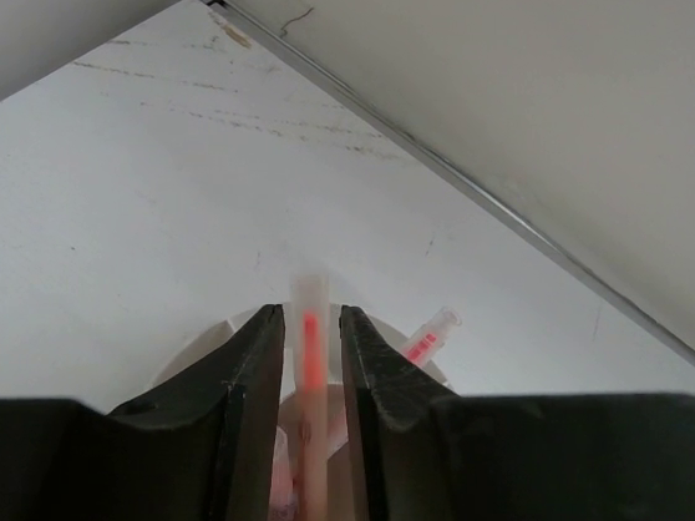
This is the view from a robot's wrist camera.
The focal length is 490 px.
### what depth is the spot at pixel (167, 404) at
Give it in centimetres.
7.3 cm

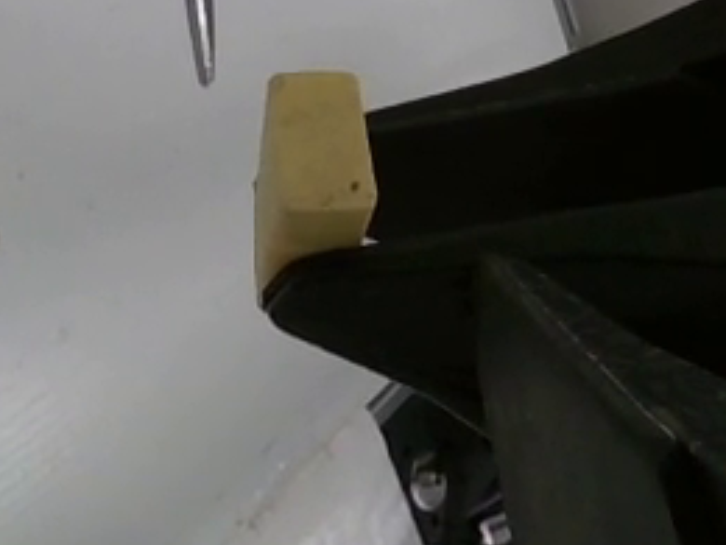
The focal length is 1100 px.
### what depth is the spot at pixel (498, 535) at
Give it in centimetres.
60.1 cm

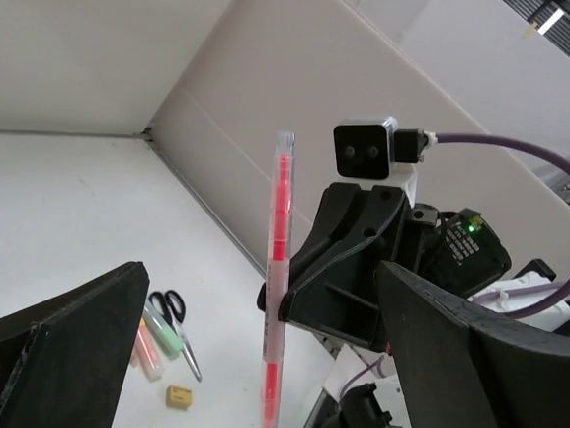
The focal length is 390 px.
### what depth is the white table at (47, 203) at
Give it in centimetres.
59.8 cm

